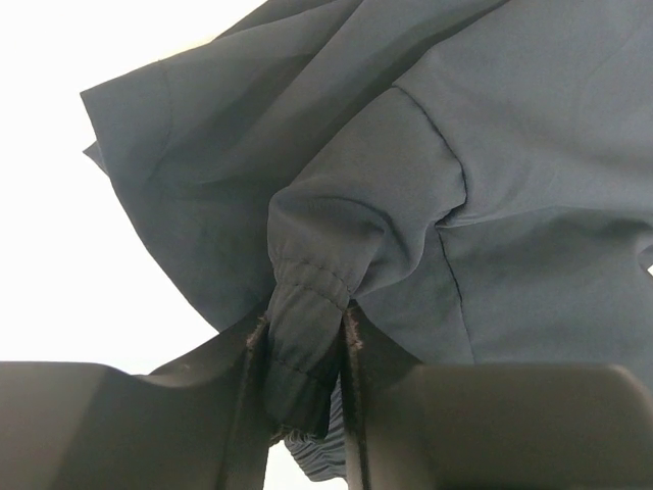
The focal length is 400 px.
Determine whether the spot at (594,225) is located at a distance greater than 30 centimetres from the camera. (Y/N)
N
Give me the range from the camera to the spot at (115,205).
The depth is 14.3 centimetres.
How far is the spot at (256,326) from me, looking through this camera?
10.4 centimetres from the camera.
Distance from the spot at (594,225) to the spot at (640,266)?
Best guess: 3.7 centimetres.
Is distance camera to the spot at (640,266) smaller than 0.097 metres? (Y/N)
N
